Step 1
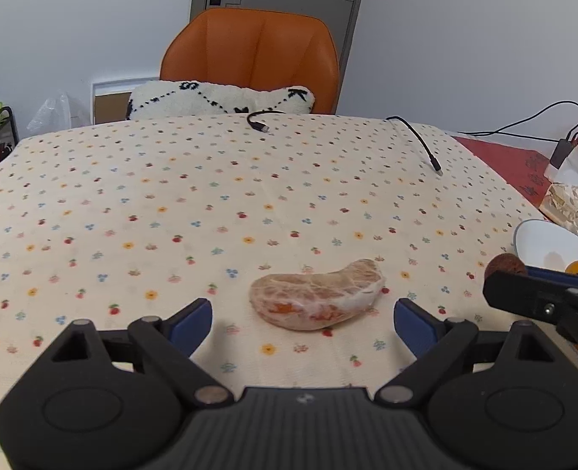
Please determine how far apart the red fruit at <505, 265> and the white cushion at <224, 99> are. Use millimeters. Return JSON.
{"answer_mm": 722}
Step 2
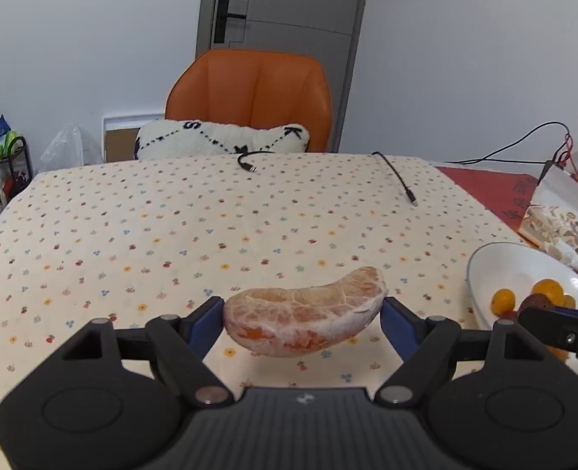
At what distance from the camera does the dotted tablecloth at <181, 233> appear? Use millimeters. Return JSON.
{"answer_mm": 305}
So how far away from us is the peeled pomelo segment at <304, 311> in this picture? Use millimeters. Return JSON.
{"answer_mm": 132}
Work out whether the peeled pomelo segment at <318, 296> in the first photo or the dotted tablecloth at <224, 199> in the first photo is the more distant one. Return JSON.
{"answer": "dotted tablecloth"}
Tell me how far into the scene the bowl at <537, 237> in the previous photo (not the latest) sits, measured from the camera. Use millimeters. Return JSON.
{"answer_mm": 244}
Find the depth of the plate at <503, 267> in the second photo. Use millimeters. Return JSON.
{"answer_mm": 275}
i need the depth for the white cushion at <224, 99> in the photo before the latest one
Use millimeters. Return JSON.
{"answer_mm": 705}
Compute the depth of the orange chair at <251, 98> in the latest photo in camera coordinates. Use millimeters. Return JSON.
{"answer_mm": 857}
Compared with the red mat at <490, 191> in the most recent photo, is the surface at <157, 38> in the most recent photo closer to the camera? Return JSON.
{"answer": false}
